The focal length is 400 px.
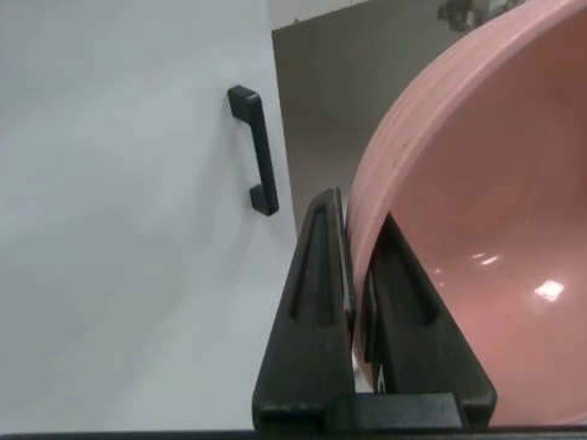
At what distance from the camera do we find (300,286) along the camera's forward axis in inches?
3.32

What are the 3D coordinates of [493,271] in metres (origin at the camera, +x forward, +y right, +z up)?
(0.160, 0.082, -0.022)

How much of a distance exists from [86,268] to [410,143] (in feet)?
0.834

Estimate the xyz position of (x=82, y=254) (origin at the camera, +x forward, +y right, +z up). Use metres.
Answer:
(0.265, -0.137, -0.023)

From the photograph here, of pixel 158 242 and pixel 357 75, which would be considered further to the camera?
pixel 357 75

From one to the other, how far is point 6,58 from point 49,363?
19.9cm

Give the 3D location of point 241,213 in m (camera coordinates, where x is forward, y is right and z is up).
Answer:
(0.356, -0.046, 0.006)

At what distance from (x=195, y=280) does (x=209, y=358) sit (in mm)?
110

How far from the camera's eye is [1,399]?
0.268 m

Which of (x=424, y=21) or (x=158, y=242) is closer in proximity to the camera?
(x=158, y=242)

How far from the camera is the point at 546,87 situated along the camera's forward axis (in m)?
0.124

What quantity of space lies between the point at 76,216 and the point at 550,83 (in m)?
0.255

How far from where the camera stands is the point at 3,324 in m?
0.247

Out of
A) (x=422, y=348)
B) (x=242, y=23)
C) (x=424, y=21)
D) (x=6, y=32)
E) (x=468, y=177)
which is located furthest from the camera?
(x=424, y=21)

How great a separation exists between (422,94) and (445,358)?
58mm

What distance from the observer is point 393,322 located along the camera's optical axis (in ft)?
0.254

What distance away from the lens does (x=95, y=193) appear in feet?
0.835

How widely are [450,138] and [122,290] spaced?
25.8 cm

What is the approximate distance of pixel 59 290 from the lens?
264 millimetres

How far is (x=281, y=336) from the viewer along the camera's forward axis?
7.5cm

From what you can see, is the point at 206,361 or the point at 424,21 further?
the point at 424,21

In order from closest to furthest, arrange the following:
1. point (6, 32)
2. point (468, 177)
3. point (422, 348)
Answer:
point (422, 348), point (468, 177), point (6, 32)

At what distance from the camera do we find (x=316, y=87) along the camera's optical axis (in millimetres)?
815
